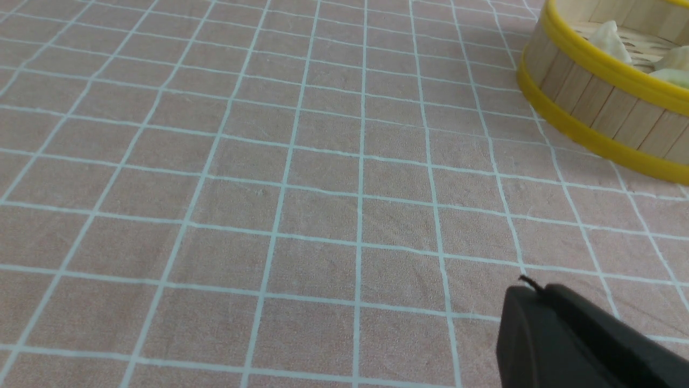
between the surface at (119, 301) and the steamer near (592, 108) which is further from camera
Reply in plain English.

Ranking the surface at (119, 301) and the steamer near (592, 108) by depth, the farther comes out as the steamer near (592, 108).

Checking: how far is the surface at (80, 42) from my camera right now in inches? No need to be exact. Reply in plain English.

From where the picture was taken, the surface at (80, 42) is about 15 inches away.

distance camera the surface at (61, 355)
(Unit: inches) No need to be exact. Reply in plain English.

Relative to the camera, the surface at (61, 355) sits at a depth of 8 inches.

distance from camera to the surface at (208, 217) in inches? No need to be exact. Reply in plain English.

Seen from the camera, the surface at (208, 217) lies at a depth of 11 inches.

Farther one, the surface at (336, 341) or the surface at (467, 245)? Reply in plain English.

Depth comparison of the surface at (336, 341) and the surface at (467, 245): the farther is the surface at (467, 245).

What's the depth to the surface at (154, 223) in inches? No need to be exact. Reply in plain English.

The z-distance from the camera to the surface at (154, 223) is 11 inches.

